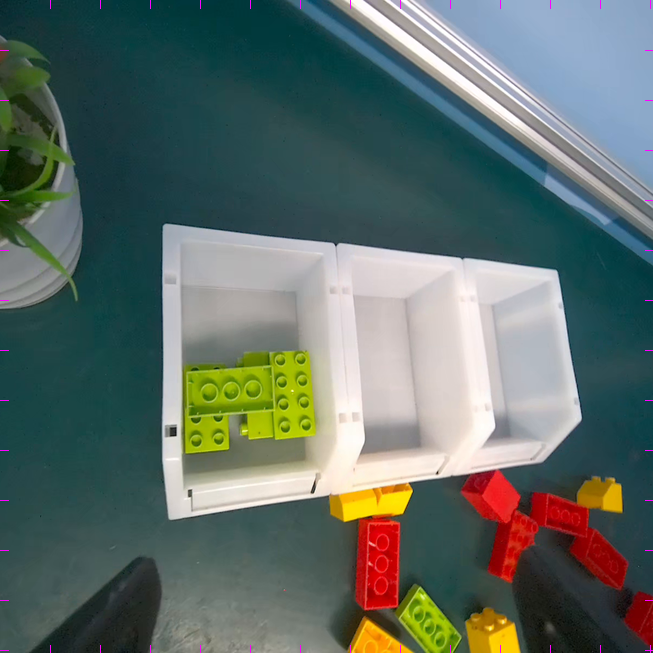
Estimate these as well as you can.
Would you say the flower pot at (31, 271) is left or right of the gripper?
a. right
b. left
b
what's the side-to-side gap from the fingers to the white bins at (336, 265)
Right: 0.8 centimeters
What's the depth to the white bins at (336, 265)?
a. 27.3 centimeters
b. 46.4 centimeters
a
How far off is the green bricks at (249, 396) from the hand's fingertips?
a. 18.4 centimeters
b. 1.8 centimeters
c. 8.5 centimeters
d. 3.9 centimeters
a
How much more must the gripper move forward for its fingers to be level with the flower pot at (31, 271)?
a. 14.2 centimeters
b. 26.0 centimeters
a
